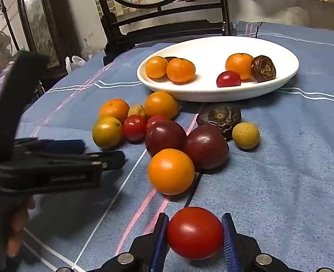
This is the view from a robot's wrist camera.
Query: closer to camera: the small red tomato near (194, 232) or the blue cloth near (331, 172)?
Result: small red tomato
Query: closer to camera: the point at (74, 27) or the point at (116, 67)?
Result: point at (116, 67)
Query: closer to camera: the point at (306, 161) or the point at (237, 255)?
Result: point at (237, 255)
Query: closer to camera: the point at (87, 40) or the point at (292, 135)?
Result: point at (292, 135)
